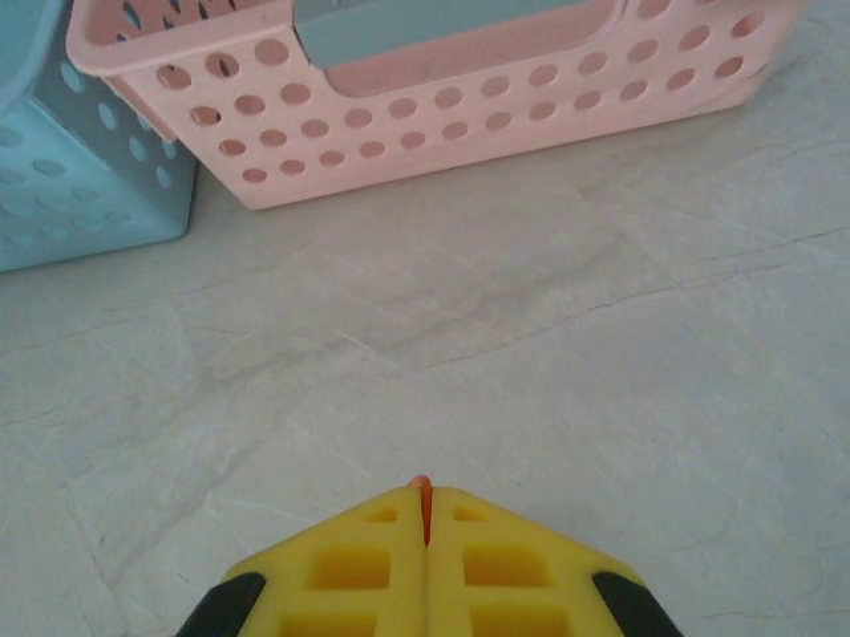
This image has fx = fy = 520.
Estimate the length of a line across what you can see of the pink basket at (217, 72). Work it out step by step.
True size ≈ 19.7 cm
Opposite edges: (130, 104), (739, 104)
Apparent size = 739 - 130 = 609 px
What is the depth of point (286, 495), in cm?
16.4
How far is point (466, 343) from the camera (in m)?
0.171
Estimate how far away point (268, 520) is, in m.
0.162
